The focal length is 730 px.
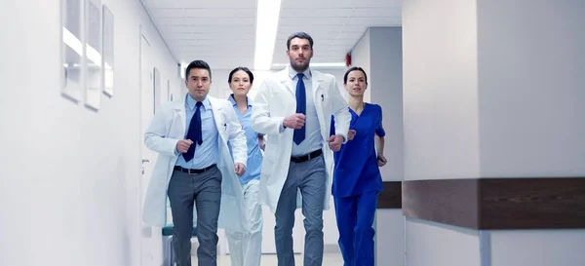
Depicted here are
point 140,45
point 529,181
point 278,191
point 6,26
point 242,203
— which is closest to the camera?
point 6,26

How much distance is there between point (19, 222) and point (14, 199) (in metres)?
0.13

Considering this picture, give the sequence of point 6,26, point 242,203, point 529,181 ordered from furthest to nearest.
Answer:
point 242,203, point 529,181, point 6,26

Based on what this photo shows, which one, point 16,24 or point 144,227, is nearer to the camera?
point 16,24

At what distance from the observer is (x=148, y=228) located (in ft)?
23.4

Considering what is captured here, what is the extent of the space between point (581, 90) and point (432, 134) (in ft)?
3.80

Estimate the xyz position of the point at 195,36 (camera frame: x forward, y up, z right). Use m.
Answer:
(8.75, 1.15, -1.16)

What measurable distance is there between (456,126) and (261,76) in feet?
24.6

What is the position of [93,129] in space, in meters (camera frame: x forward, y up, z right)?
(4.62, 0.02, -1.26)

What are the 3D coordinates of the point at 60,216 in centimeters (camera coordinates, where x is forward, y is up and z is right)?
(376, -43, -119)

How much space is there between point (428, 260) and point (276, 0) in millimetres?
3202

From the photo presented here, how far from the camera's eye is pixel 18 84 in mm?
3123

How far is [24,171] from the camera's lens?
3201 millimetres

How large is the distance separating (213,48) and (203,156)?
188 inches

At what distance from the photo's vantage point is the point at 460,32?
4039mm

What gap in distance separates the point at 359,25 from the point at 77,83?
450 cm

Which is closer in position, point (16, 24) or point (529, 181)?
point (16, 24)

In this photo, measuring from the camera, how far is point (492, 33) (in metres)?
3.78

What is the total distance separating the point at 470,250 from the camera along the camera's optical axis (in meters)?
3.87

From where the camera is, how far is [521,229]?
3.70 m

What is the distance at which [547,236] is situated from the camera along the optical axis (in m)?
3.70

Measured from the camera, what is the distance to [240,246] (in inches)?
242

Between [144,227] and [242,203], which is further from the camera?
[144,227]
